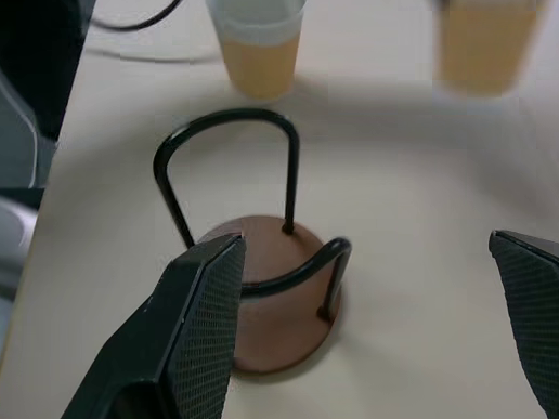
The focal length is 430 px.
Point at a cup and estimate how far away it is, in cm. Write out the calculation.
Position in the image: (255, 3)
Edges: (215, 27), (298, 39)
Size in pixels = sqrt((298 - 215)**2 + (39 - 27)**2) = 84 px
Real size ~ 6.2 cm
Distance from the camera = focal length * real size / size in pixels = 430 * 6.2 / 84 = 31.7 cm
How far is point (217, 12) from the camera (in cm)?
30.0
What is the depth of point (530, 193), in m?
0.349
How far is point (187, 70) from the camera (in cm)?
37.8
